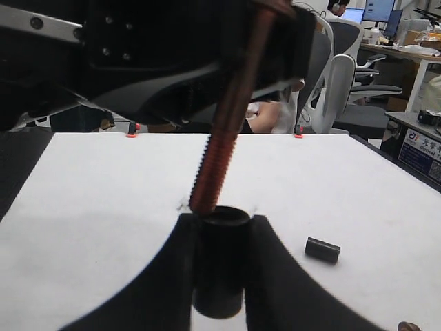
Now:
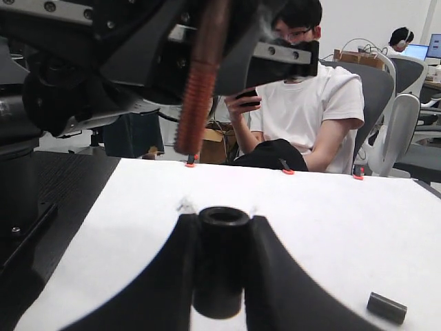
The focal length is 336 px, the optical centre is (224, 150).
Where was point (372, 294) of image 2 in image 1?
[309, 238]
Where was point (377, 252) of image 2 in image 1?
[314, 202]
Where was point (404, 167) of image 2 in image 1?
[342, 126]
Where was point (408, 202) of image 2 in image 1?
[343, 155]
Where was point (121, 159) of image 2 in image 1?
[55, 134]
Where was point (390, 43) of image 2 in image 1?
[328, 7]
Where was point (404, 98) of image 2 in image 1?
[340, 59]
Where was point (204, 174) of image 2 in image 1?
[148, 144]
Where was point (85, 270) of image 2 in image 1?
[19, 250]
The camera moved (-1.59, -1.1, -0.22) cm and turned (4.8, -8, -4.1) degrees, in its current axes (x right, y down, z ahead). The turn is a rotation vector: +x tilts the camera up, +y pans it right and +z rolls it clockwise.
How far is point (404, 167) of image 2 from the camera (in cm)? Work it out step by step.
Match in image 1: (342, 126)
Lens distortion: small
With the camera's turn undone = (342, 126) rotated by (-4.8, 8, 4.1) degrees = (398, 164)
Shift in x = 398 - 404 = -6 px, too small to triangulate
Depth by eye ≈ 188.1 cm
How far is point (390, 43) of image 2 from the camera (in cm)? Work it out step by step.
Match in image 1: (328, 7)
Lens distortion: small
With the camera's turn undone = (328, 7) rotated by (-4.8, 8, 4.1) degrees = (387, 42)
Shift in x = 387 - 390 = -3 px, too small to triangulate
Depth by eye ≈ 376.1 cm
